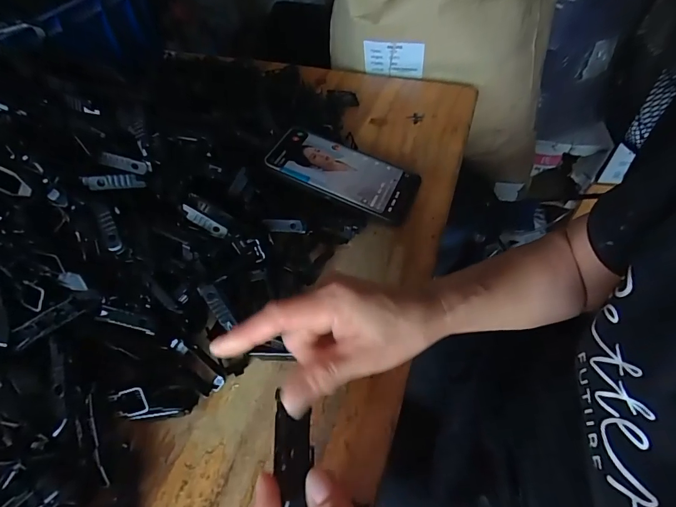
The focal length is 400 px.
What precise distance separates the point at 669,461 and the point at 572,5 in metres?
0.834

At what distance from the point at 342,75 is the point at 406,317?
0.496m

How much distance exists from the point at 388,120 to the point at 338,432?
0.403 metres

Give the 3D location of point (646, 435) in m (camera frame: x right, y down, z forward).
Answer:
(0.159, 0.094, 0.205)

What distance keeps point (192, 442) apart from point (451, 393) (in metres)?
0.258

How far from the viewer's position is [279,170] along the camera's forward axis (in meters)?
0.418

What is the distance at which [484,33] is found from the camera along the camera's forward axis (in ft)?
1.876

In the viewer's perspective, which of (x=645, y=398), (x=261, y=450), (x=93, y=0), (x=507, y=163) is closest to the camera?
(x=645, y=398)

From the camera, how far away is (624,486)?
209mm

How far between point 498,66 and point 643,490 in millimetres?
585

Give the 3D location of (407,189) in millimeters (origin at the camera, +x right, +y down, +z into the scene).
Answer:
(75, -69, 430)

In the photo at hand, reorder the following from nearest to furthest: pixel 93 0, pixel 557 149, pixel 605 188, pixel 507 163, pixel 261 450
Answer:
pixel 261 450 → pixel 93 0 → pixel 507 163 → pixel 557 149 → pixel 605 188

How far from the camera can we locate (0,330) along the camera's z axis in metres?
0.275

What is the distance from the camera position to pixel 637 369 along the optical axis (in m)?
0.213

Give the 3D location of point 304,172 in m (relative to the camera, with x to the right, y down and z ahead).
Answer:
(-0.036, -0.086, 0.422)

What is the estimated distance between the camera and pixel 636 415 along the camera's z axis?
0.699 ft

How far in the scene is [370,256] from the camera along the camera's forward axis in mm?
386

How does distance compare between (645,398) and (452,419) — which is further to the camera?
(452,419)

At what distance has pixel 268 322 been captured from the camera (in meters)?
0.228

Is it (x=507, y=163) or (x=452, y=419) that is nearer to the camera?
(x=452, y=419)

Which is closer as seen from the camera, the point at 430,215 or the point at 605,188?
the point at 430,215

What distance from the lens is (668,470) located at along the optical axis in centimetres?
19.1

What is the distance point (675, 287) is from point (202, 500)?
307mm
